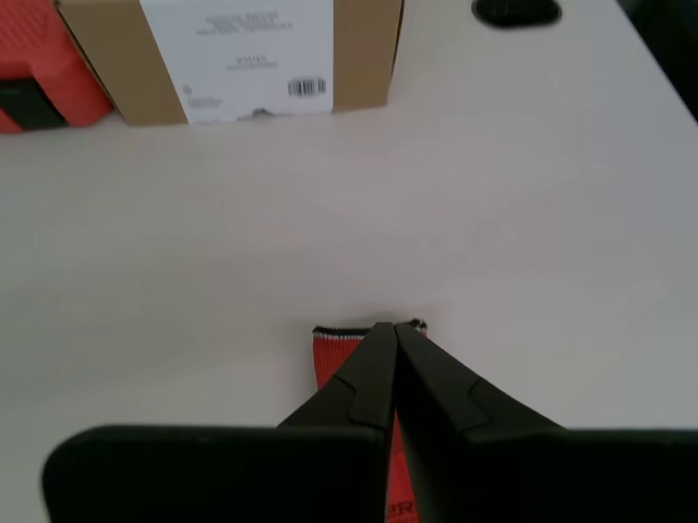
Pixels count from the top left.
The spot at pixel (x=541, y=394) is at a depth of 28.5 centimeters.
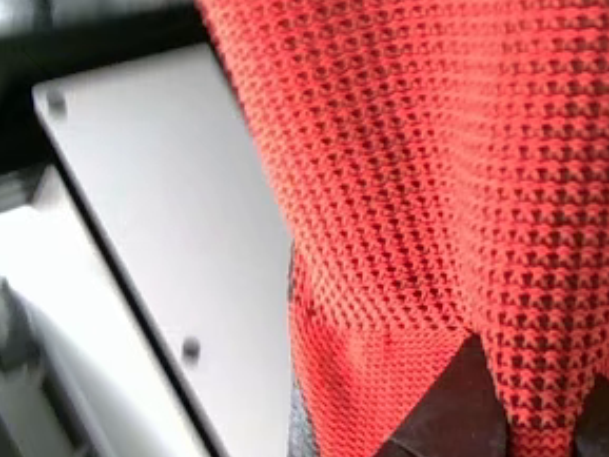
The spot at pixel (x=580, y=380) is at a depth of 8.3 centimeters.
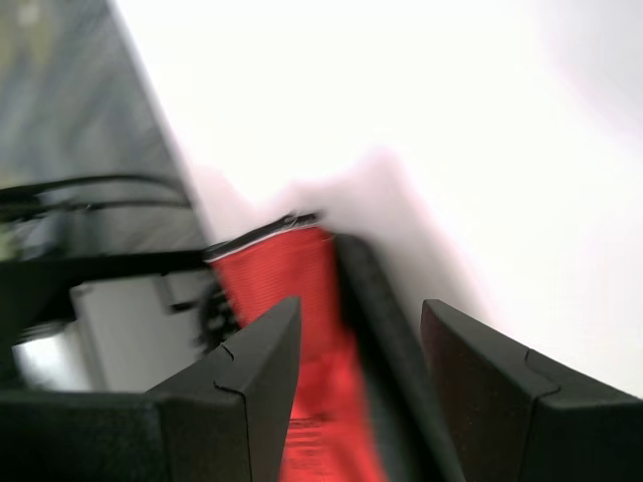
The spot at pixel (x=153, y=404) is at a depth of 3.4 centimeters.
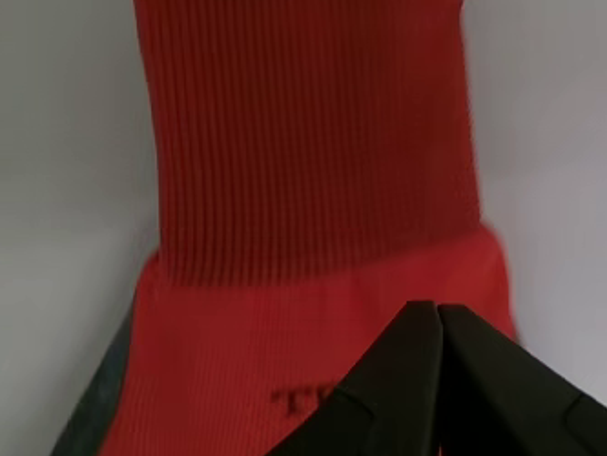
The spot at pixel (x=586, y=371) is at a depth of 19.1 centimeters.
